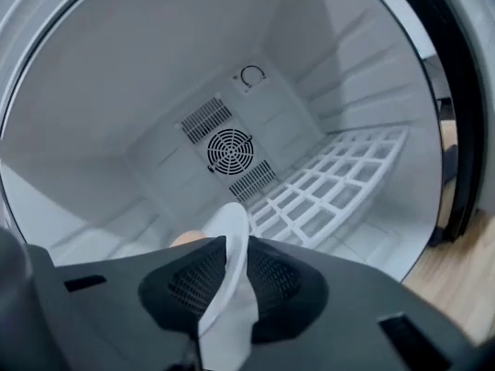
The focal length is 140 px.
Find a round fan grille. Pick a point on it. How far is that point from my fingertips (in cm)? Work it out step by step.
Where the fingertips would meet: at (227, 234), depth: about 10.7 cm
Round fan grille: at (225, 153), depth: about 24.4 cm
Forward = object depth - fingertip depth = 24.4 - 10.7 = 13.7 cm
Right of the fingertips: about -1.2 cm
Down from the fingertips: about -8.1 cm
Distance = sqrt(forward^2 + right^2 + down^2) = sqrt(13.7^2 + (-1.2)^2 + (-8.1)^2) = 16.0 cm
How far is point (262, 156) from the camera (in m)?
0.26
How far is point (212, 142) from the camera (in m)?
0.24
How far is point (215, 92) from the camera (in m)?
0.23
